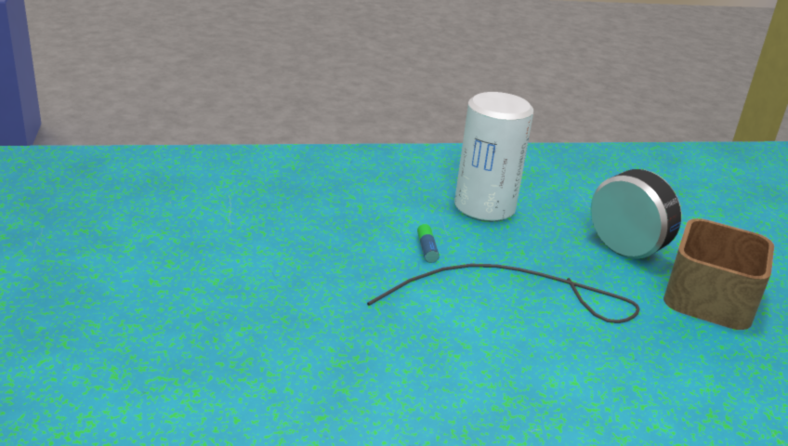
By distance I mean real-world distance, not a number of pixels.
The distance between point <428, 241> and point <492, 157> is 109 mm.
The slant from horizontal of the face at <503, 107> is 0°.
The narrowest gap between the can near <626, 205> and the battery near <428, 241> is 164 mm.
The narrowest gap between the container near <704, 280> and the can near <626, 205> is 7 mm.
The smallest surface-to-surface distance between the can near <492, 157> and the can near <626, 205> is 75 mm.
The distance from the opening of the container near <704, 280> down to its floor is 50 mm.
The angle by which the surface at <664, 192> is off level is 35°.
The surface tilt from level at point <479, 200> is 90°.
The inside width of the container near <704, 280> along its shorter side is 70 mm.
